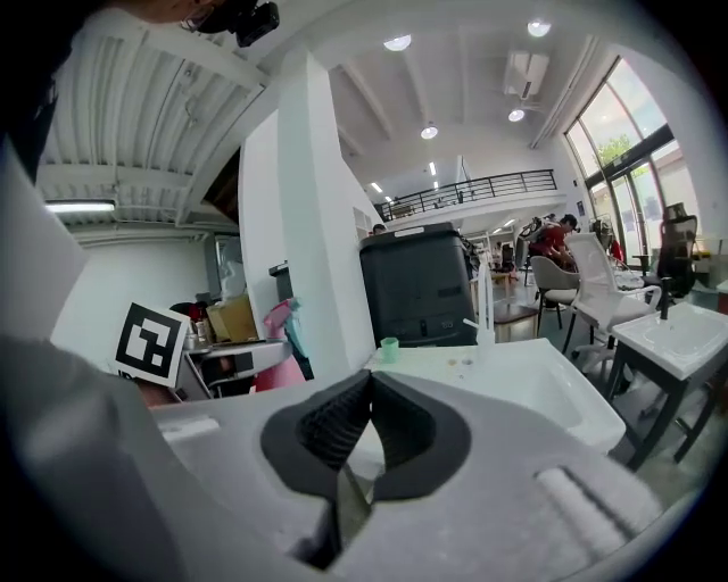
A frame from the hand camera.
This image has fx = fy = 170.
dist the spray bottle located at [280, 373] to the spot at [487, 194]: 665.9 cm
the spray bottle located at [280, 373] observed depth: 19.2 cm
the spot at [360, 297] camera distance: 75.3 cm
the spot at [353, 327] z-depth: 66.7 cm
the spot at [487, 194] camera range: 452.0 cm
